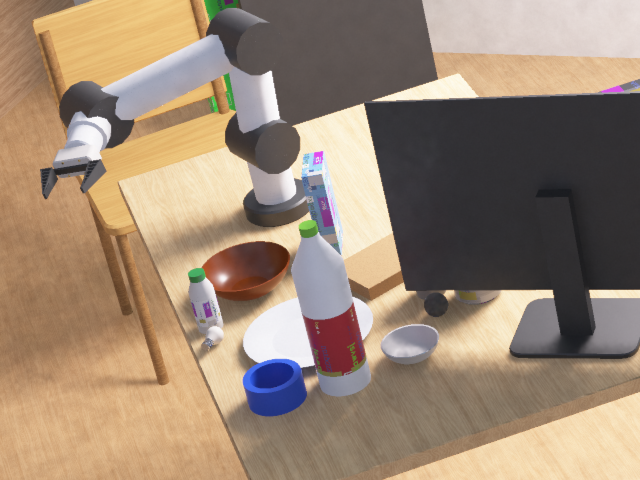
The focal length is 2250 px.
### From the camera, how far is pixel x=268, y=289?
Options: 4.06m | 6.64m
4.06m

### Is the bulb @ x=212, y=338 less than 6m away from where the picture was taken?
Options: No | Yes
Yes

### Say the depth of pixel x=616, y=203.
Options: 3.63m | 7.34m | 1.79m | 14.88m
3.63m

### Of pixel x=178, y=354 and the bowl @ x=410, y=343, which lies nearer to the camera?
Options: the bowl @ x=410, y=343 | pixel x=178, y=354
the bowl @ x=410, y=343

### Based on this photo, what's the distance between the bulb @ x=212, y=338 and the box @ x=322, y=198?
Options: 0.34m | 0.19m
0.34m

